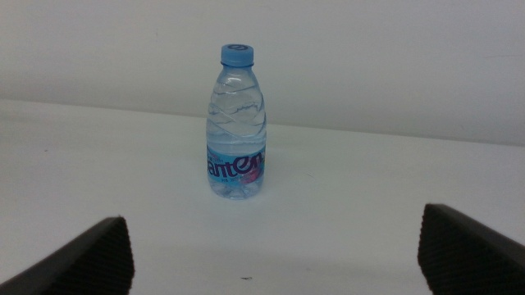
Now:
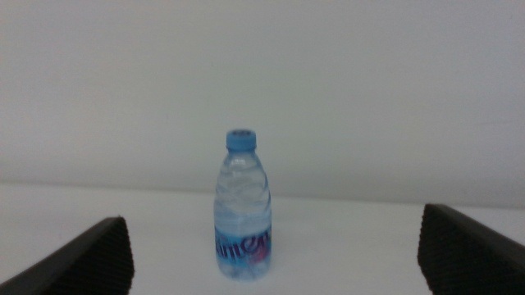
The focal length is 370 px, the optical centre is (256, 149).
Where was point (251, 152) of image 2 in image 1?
[248, 70]
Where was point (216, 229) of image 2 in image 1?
[209, 147]
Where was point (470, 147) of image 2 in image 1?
[474, 81]
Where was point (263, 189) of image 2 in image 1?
[259, 111]
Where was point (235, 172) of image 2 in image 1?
[229, 92]
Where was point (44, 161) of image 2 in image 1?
[33, 75]
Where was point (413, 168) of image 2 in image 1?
[414, 100]
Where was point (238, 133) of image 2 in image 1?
[234, 48]
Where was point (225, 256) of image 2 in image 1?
[216, 174]
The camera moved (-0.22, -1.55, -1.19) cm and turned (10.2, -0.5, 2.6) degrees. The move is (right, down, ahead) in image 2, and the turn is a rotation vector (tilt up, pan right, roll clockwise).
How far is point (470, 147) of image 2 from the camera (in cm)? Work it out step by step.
Match in image 1: (474, 81)
Lens distortion: small
Corrected for the turn = (474, 81) rotated by (-10.2, 0.5, -2.6) degrees = (472, 138)
Shift in y = 138 - 147 = -9 px, too small to triangulate
Depth by eye ~ 60.3 cm
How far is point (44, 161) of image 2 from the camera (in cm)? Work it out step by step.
Match in image 1: (33, 75)
Lens distortion: small
Corrected for the turn = (33, 75) rotated by (-10.2, 0.5, -2.6) degrees = (40, 152)
Shift in y = 152 - 161 = -9 px, too small to triangulate
Depth by eye ~ 66.4 cm
